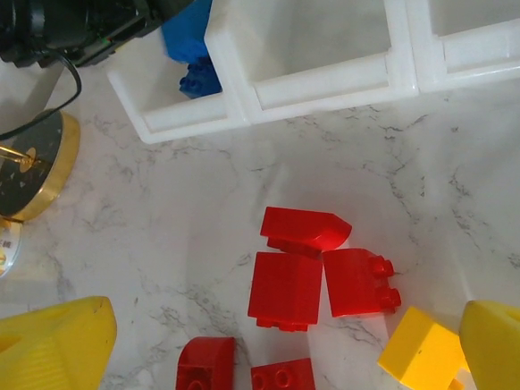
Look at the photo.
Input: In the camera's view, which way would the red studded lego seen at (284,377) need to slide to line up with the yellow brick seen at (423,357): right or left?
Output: right
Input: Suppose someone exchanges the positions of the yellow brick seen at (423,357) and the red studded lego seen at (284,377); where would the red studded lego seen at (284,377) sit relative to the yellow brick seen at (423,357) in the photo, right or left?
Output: right
